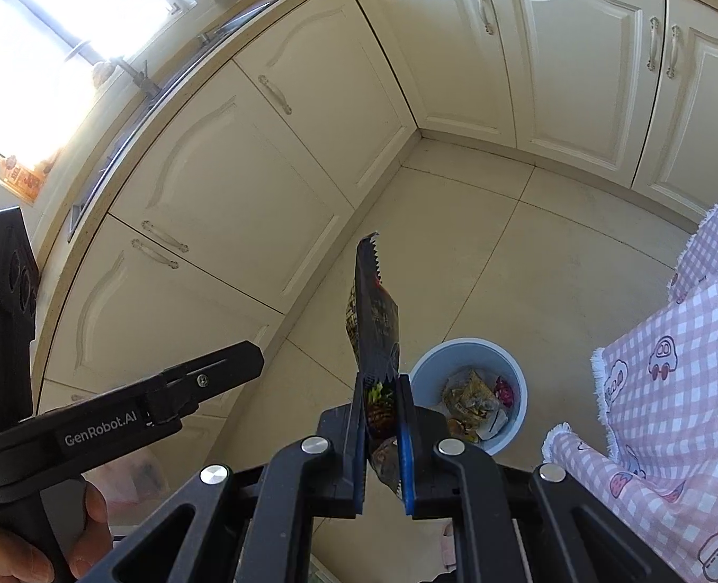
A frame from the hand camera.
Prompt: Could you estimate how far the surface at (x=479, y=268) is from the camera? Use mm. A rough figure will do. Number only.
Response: 921

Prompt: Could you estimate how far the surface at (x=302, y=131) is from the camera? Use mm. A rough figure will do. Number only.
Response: 795

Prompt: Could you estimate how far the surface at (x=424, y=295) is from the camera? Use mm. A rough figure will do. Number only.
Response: 968

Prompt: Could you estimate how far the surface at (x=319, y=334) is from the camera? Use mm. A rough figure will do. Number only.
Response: 1079

